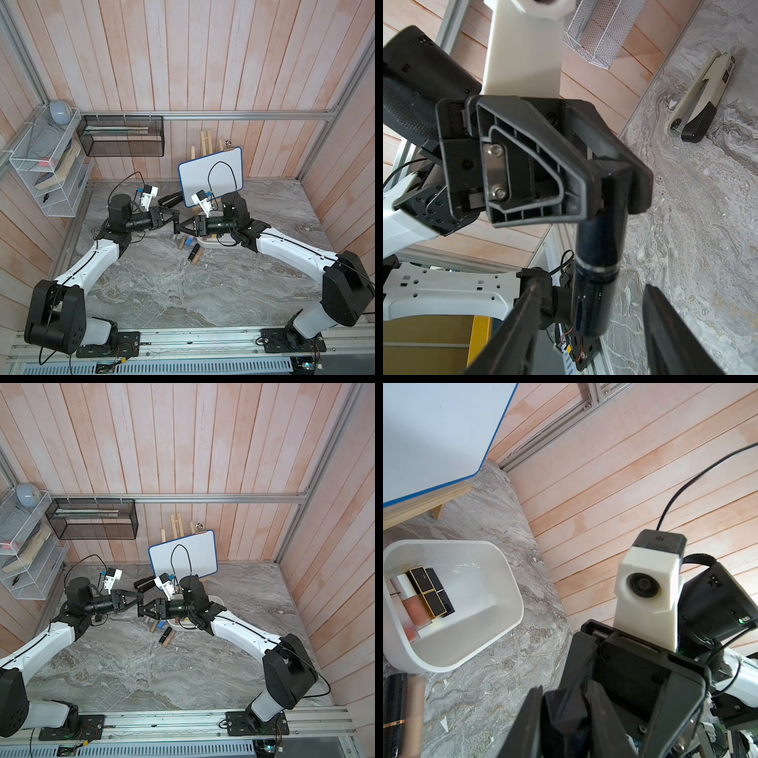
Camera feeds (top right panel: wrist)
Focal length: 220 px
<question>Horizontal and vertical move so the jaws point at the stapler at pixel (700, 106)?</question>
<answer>right: 16.8 centimeters, up: 1.9 centimeters</answer>
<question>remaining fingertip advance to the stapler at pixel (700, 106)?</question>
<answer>approximately 31.2 centimeters</answer>
